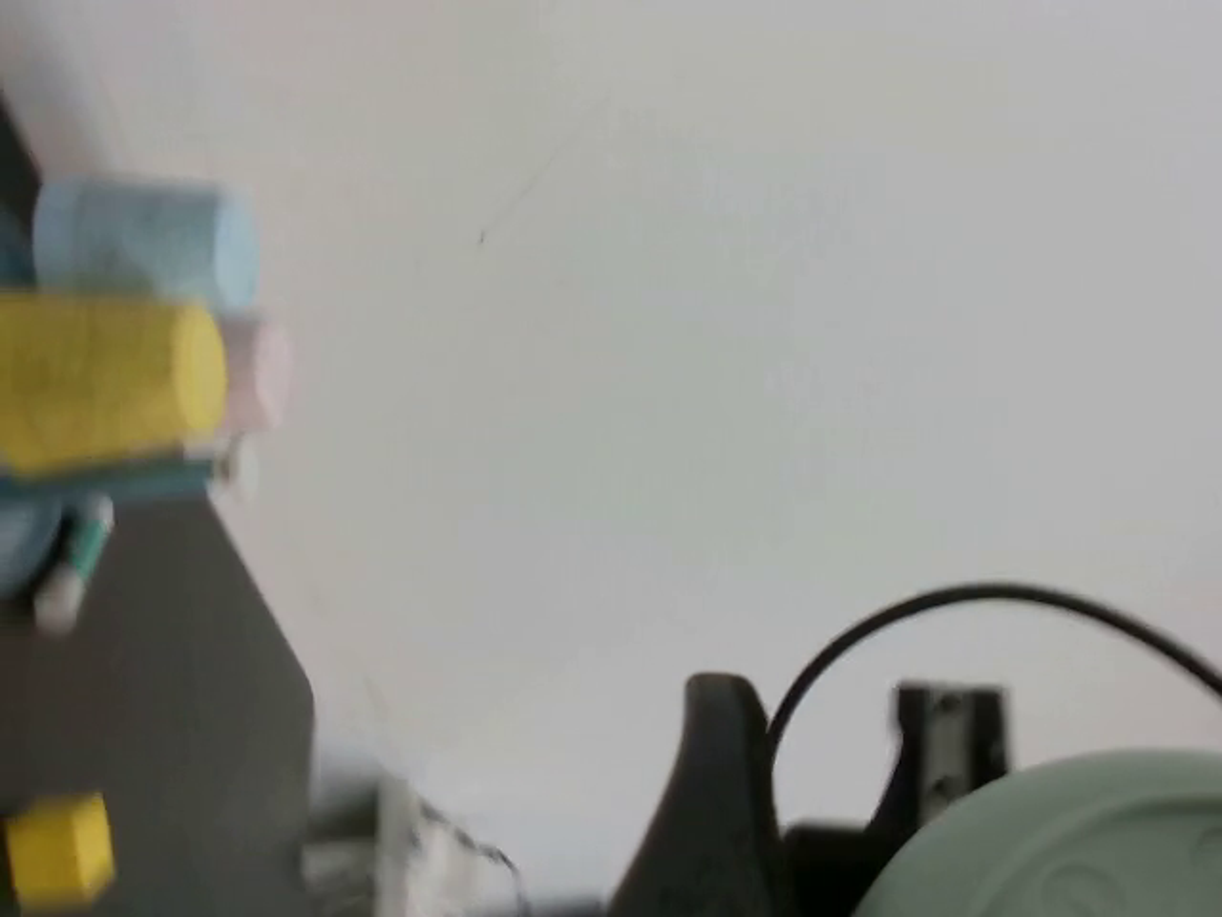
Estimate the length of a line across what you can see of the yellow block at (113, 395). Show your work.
Actual span ≈ 7.4 cm
Endpoints: (113, 298), (113, 457)
Span in the image = 457 - 298 = 159 px
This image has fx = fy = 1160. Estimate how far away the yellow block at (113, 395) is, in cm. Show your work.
Depth = focal length × actual span / span in the image = 1160 × 7.4 / 159 = 54.0 cm
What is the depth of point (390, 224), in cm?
73.9
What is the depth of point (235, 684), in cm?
103.6
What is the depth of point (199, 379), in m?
0.552
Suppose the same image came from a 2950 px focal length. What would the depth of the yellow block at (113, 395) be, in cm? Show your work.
Depth = focal length × actual span / span in the image = 2950 × 7.4 / 159 = 137.3 cm
